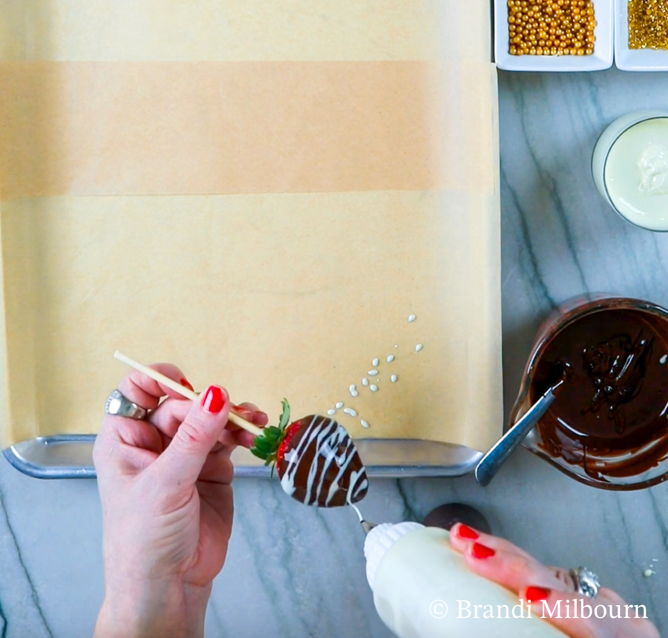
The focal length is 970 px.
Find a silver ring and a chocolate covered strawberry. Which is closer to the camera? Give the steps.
Silver ring: pixel (123, 406), depth ≈ 56.2 cm
Chocolate covered strawberry: pixel (313, 460), depth ≈ 50.2 cm
Compare the depths: 50.2 < 56.2
Closer to the camera: chocolate covered strawberry
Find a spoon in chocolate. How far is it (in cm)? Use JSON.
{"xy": [513, 438], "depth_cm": 53.9}
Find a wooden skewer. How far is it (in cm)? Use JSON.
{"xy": [183, 390], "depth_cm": 51.2}
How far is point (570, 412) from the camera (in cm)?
57.1
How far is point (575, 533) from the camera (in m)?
0.640
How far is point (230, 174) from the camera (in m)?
0.617
